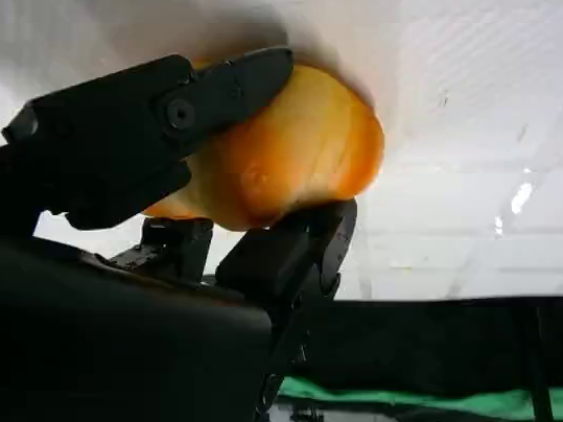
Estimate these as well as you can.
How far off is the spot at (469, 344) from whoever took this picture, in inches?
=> The camera is 24.1 inches from the spot at (469, 344).
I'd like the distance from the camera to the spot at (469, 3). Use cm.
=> Its depth is about 11.6 centimetres.
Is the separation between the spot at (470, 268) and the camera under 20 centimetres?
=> No
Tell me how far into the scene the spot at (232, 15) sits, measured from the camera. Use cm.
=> Roughly 12.6 centimetres.
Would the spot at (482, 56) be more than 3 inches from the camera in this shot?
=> Yes
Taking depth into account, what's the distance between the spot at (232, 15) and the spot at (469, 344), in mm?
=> 627 millimetres or so.
